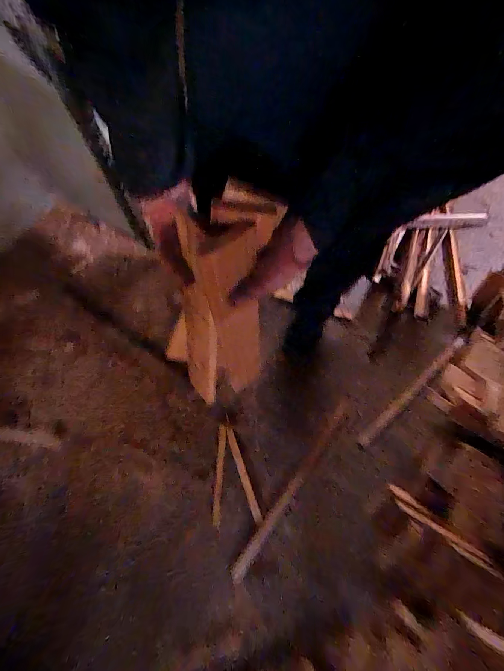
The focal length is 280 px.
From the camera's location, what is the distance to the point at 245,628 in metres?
0.559

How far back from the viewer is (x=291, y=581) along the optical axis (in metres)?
0.596

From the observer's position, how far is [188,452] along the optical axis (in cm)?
72.5

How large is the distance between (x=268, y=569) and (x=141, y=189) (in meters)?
0.789

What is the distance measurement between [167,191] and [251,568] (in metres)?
0.765

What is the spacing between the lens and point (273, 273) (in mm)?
379

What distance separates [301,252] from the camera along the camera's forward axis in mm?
350

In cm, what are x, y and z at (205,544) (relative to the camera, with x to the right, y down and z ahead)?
(-10.6, 48.3, 63.8)

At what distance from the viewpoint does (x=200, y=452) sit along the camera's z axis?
0.728 metres

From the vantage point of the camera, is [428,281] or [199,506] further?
[428,281]

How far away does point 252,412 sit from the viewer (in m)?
0.752

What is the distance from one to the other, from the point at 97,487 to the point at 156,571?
222 mm

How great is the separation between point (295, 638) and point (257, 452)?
0.346 meters

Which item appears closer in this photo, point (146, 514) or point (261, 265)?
point (261, 265)

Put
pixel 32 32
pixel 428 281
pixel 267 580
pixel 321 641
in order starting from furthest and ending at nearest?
pixel 428 281, pixel 267 580, pixel 321 641, pixel 32 32

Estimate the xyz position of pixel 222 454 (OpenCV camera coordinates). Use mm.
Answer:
(-75, 302, 704)

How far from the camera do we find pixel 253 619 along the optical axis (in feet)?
1.873

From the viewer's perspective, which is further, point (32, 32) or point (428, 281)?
point (428, 281)

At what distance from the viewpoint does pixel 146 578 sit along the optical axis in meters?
0.582

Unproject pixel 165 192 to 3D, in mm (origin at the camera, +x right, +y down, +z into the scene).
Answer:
(-114, -188, 364)

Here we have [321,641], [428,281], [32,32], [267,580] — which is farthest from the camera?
[428,281]

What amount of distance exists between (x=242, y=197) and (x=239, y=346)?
1.578 feet

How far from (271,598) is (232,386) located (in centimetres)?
46.7
